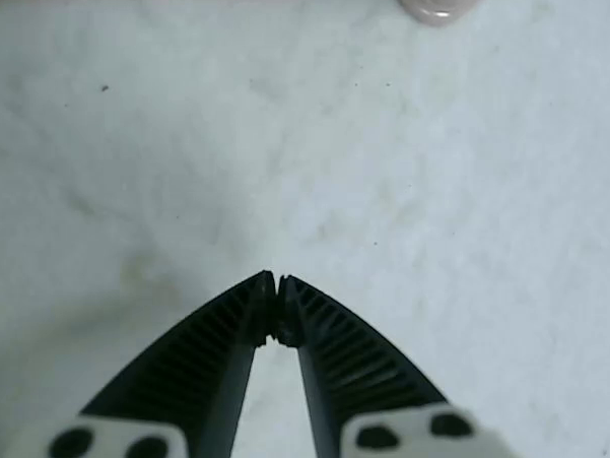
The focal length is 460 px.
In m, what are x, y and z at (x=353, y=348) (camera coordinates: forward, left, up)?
(0.103, -0.011, -0.027)

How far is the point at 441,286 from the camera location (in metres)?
0.202

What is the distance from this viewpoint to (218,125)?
0.552 feet

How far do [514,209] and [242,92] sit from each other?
0.455 feet

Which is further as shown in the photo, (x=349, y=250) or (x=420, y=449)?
(x=349, y=250)

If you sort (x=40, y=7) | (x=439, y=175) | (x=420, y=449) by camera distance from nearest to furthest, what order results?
1. (x=420, y=449)
2. (x=40, y=7)
3. (x=439, y=175)

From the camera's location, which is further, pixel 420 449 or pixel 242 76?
pixel 242 76

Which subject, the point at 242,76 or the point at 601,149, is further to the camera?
the point at 601,149

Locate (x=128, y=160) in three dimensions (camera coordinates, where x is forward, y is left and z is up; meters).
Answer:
(0.157, 0.060, 0.023)

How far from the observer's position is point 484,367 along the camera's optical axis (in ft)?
0.692

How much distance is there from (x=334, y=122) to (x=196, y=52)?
2.30 inches

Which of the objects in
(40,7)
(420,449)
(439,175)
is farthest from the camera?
(439,175)

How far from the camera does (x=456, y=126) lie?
20.7cm

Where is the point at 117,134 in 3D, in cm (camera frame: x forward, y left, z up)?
(15.6, 6.3, 3.2)

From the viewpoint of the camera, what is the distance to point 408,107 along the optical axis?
0.198 meters

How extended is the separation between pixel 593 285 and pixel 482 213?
3.27 inches

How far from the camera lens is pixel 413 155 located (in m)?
0.199

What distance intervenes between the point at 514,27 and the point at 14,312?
0.239 meters

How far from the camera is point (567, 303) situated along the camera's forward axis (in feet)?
0.764

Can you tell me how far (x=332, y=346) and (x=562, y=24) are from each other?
0.223 metres

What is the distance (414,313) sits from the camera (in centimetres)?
19.6

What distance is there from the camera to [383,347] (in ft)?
0.338

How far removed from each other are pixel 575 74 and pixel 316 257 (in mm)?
173
